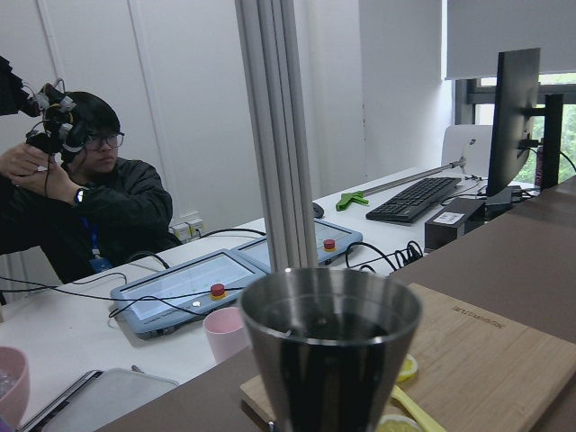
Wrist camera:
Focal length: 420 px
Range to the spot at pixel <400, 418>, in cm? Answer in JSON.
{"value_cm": 40.7}
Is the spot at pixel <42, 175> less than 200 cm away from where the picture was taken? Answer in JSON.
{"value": true}
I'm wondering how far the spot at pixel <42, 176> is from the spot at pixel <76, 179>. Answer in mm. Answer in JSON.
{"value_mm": 249}
